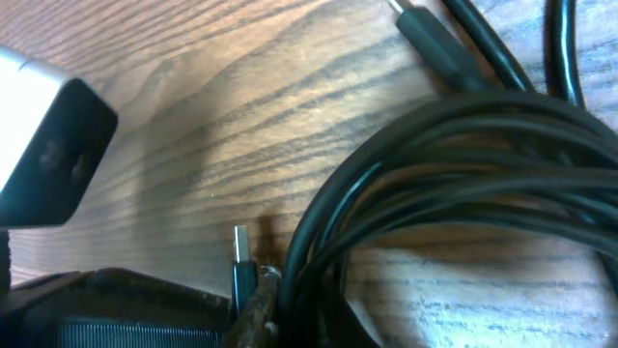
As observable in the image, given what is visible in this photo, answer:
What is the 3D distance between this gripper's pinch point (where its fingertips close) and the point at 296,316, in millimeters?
10

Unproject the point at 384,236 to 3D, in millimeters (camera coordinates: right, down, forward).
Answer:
(27, 22, 107)

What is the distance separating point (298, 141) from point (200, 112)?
51 millimetres

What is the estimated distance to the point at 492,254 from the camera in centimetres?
9.3

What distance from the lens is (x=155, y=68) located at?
0.148 metres

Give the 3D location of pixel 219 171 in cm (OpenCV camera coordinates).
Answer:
(-3.8, 0.0, 13.9)

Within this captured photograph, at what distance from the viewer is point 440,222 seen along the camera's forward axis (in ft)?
0.296

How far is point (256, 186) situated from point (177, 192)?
0.049 metres

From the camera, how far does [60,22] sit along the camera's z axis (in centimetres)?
18.1

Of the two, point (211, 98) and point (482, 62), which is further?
point (211, 98)

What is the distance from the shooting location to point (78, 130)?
3.64 inches

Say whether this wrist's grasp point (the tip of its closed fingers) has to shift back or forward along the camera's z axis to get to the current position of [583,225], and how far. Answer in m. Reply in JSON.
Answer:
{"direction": "back", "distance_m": 0.018}

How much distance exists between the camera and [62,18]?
17.9cm

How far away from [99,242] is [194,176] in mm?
100

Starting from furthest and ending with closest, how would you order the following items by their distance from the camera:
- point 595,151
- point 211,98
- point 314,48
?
point 211,98
point 314,48
point 595,151

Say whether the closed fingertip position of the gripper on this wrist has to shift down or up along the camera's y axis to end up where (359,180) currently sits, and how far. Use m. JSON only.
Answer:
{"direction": "up", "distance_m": 0.033}

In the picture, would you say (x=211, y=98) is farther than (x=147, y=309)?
Yes

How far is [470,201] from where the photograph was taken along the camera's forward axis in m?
0.085

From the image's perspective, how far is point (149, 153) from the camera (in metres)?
0.159

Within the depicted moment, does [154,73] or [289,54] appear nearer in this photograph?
[289,54]

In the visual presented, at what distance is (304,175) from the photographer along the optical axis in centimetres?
11.9

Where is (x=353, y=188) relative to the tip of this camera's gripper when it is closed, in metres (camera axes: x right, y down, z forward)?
(0.014, -0.030, -0.004)

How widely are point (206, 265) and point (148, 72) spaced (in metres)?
0.097

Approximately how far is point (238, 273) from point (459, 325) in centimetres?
7.4

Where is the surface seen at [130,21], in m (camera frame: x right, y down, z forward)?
(-0.086, -0.074, 0.152)

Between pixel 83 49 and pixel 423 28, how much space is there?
18.2 cm

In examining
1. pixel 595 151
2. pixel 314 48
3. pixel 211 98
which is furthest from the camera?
pixel 211 98
